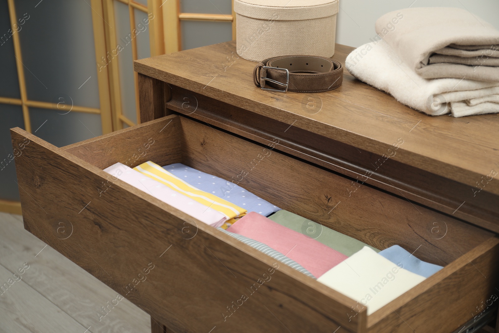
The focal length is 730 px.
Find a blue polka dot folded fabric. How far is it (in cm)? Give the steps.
Position in the image: (222, 189)
Opposite edges: (163, 166), (276, 211)
Apparent span = √((276 - 163)² + (211 - 166)²) = 122 px
Real span ≈ 20.8 cm
Depth = focal length · real span / apparent span = 730 · 20.8 / 122 = 124.5 cm
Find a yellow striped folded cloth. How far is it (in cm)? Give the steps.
Position in the image: (191, 190)
Opposite edges: (138, 165), (243, 215)
Apparent span = √((243 - 138)² + (215 - 165)²) = 116 px
Real span ≈ 19.2 cm
Depth = focal length · real span / apparent span = 730 · 19.2 / 116 = 120.8 cm
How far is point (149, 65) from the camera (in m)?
1.28
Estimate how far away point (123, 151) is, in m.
1.27
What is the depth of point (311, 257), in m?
1.06
